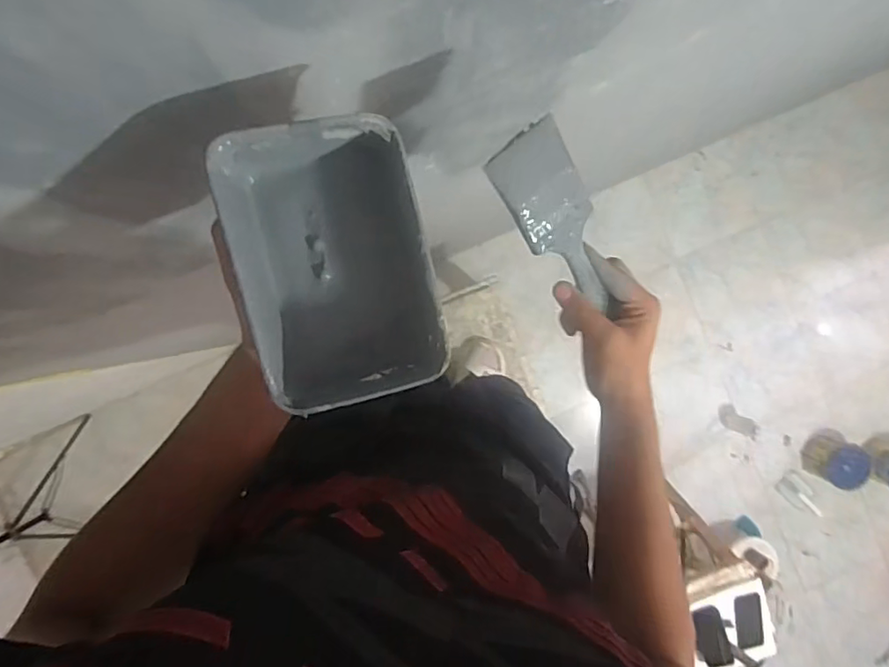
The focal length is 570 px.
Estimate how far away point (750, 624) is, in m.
1.669
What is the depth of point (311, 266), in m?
0.347
